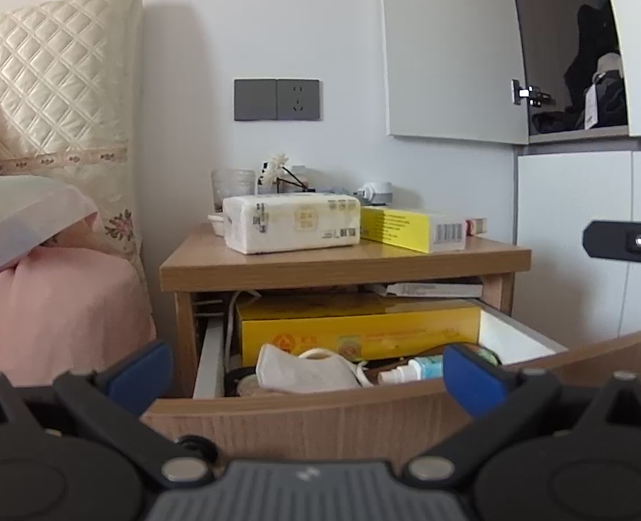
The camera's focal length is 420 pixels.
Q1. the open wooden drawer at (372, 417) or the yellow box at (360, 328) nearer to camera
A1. The open wooden drawer.

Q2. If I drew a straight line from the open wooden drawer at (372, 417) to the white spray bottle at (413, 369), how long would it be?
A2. 8.7 in.

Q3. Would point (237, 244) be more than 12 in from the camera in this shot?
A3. Yes.

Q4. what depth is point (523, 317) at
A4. 34.6 in.

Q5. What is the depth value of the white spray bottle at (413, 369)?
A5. 15.5 in.

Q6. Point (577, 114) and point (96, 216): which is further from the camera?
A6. Point (577, 114).

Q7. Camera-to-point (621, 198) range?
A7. 22.4 in.

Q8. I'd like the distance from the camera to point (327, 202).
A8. 17.2 in.

